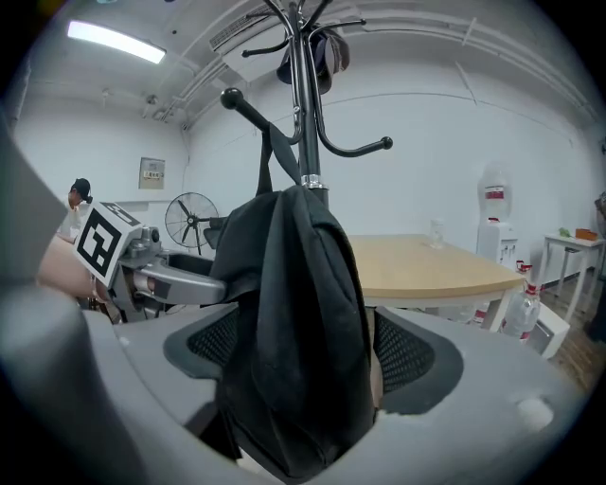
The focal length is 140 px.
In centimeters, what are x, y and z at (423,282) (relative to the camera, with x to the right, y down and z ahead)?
(31.7, 12.3, 30.2)

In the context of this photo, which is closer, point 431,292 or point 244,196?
point 431,292

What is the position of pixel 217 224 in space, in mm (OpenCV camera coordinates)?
(-989, -141, 1499)

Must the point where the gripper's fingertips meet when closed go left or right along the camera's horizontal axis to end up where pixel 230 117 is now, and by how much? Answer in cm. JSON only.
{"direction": "left", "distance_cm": 106.1}

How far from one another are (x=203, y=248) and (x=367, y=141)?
100.60 inches

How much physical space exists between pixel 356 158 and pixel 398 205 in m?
0.56

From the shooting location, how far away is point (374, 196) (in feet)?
3.81

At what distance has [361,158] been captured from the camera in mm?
1151

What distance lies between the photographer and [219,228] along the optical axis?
1.49 m

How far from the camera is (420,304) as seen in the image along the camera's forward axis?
0.921ft

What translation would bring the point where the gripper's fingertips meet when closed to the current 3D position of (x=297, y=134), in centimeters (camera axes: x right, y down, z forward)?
(-0.1, -19.9, 7.2)

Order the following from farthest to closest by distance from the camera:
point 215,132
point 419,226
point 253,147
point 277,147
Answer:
point 215,132 → point 253,147 → point 419,226 → point 277,147

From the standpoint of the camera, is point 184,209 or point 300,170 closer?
point 300,170

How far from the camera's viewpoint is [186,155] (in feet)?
6.69

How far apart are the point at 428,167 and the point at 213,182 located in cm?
260.8

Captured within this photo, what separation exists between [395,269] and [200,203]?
226.9 centimetres

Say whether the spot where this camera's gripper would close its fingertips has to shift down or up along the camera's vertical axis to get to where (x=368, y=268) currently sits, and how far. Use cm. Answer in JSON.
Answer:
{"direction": "down", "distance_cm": 5.8}

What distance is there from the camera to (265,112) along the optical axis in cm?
143.5

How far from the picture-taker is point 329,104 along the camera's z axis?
1.15 meters

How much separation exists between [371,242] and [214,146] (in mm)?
2475

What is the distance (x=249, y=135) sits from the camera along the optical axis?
153.9 centimetres

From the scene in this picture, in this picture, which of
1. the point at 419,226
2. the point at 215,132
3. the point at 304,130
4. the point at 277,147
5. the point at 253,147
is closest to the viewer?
the point at 277,147

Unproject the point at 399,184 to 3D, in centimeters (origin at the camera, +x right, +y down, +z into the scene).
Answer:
(82.8, -45.0, 106.3)

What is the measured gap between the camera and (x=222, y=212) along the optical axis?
6.090ft

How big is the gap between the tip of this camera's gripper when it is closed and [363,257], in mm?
555

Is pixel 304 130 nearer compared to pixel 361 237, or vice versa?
pixel 304 130

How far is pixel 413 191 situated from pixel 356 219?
56.3cm
